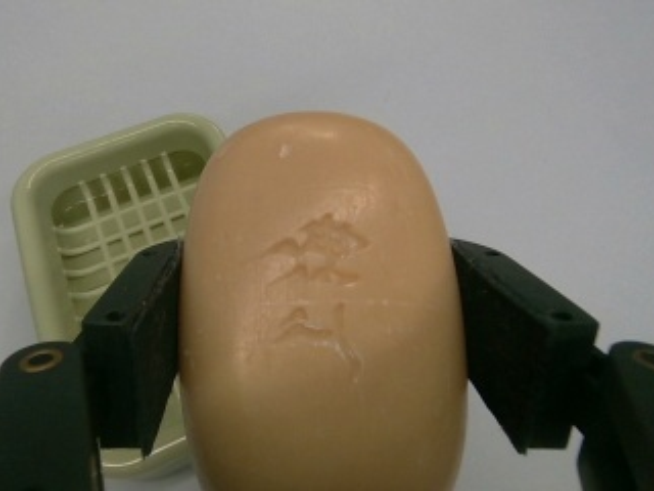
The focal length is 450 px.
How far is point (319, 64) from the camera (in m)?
0.236
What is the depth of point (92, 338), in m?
0.066
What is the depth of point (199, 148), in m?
0.182
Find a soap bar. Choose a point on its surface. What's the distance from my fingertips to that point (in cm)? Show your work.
Where the fingertips would meet: pixel (305, 275), depth ≈ 11.4 cm
Soap bar: pixel (323, 365), depth ≈ 7.2 cm
Forward = object depth − fingertip depth = 7.2 − 11.4 = -4.2 cm
Right of the fingertips ≈ -0.1 cm
Down from the fingertips ≈ 1.2 cm
Straight-line distance = √(forward² + right² + down²) = √((-4.2)² + (-0.1)² + 1.2²) = 4.4 cm
